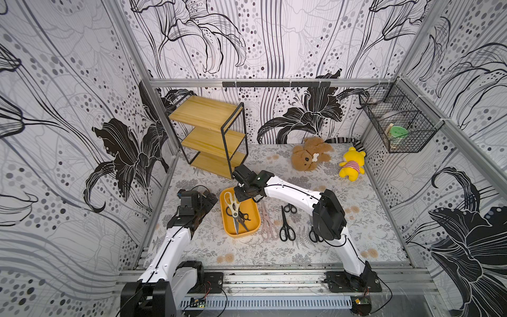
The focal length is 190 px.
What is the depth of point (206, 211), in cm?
76.7
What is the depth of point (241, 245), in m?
0.85
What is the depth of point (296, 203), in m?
0.59
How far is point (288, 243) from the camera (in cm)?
85.0
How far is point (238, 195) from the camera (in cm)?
80.1
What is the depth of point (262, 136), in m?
1.23
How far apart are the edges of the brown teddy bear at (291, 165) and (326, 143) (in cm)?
22.7
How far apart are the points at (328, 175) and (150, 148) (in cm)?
96.5
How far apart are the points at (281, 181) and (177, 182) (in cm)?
68.3
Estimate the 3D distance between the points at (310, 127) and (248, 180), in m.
0.65
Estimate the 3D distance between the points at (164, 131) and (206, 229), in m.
0.62
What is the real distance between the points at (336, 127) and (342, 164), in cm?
24.5
